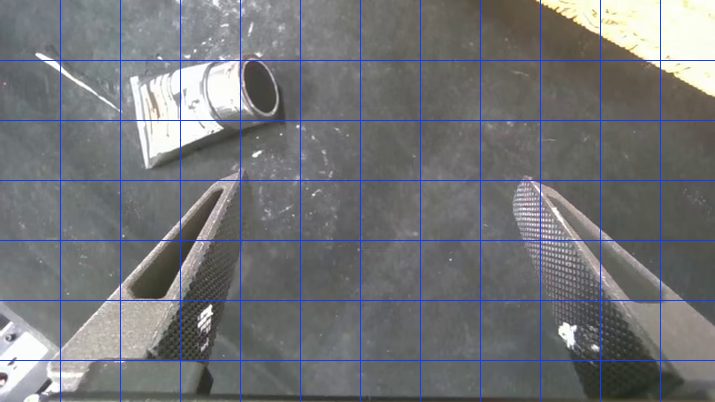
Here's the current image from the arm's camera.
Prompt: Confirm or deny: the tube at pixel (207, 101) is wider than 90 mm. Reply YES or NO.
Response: NO.

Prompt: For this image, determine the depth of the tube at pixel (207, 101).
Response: 243 mm.

